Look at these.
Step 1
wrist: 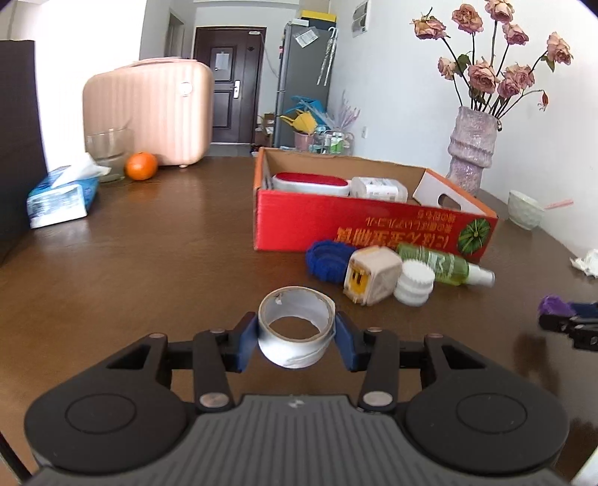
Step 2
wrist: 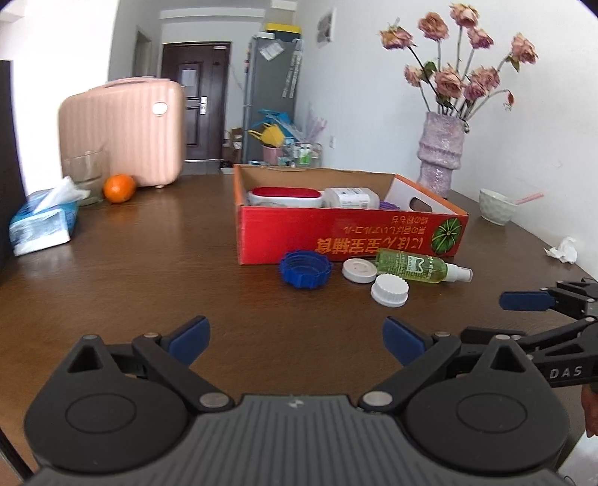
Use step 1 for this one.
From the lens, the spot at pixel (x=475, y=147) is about 23.0 inches away.
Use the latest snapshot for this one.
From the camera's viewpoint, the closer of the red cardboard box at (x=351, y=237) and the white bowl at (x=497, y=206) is the red cardboard box.
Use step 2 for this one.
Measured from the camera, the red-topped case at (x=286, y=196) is 18.2 inches away.
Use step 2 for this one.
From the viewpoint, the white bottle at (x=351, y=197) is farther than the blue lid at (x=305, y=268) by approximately 6.1 inches.
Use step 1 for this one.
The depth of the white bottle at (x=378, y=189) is 16.7 inches.
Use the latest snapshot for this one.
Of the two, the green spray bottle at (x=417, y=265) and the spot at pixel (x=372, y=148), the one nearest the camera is the green spray bottle at (x=417, y=265).
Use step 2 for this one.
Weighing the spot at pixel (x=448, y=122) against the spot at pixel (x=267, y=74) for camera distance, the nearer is the spot at pixel (x=448, y=122).
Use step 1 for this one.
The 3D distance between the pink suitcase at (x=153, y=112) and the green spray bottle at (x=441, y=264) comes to 22.4 inches.
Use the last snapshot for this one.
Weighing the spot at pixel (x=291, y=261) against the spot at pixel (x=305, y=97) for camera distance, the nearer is the spot at pixel (x=291, y=261).
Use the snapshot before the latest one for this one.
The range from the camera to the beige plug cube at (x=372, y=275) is 9.0 inches.
